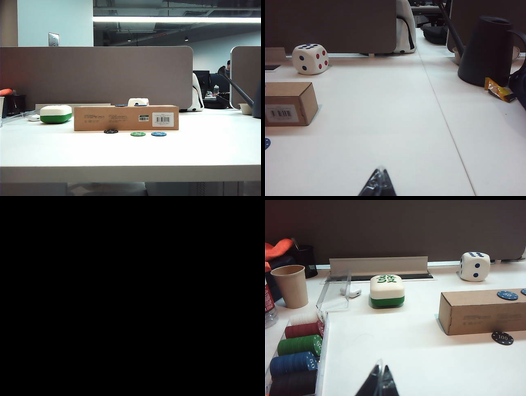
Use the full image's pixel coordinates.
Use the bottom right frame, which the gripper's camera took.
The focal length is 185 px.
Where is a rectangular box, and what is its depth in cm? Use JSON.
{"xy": [481, 314], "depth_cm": 36.1}
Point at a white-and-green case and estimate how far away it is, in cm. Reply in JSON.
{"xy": [387, 290], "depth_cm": 45.0}
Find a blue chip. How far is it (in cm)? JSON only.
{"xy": [507, 295], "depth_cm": 37.8}
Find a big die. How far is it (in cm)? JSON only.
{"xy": [475, 265], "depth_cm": 60.2}
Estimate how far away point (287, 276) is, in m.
0.43
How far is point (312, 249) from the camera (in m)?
0.69
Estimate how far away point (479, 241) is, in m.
0.74
